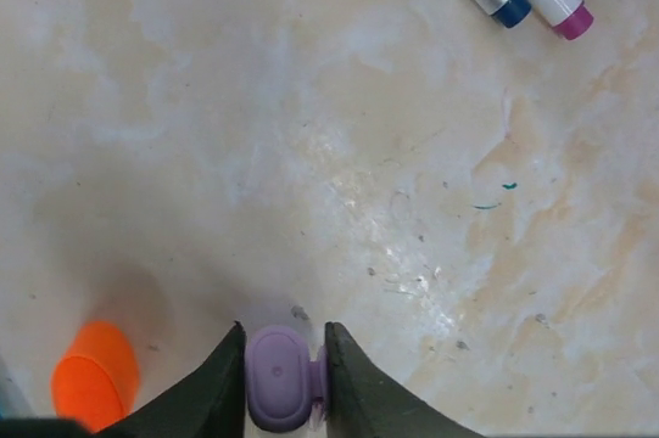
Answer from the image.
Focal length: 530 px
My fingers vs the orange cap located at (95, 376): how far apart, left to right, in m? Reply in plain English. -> The lateral offset of the orange cap located at (95, 376) from the gripper fingertips is 0.046 m to the left.
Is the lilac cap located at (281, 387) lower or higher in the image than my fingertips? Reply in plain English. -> The lilac cap located at (281, 387) is lower in the image.
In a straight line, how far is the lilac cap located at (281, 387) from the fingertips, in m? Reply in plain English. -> The Euclidean distance from the gripper fingertips to the lilac cap located at (281, 387) is 0.038 m.
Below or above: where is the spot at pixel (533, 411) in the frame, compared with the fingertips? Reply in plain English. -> The spot at pixel (533, 411) appears below the fingertips in the frame.
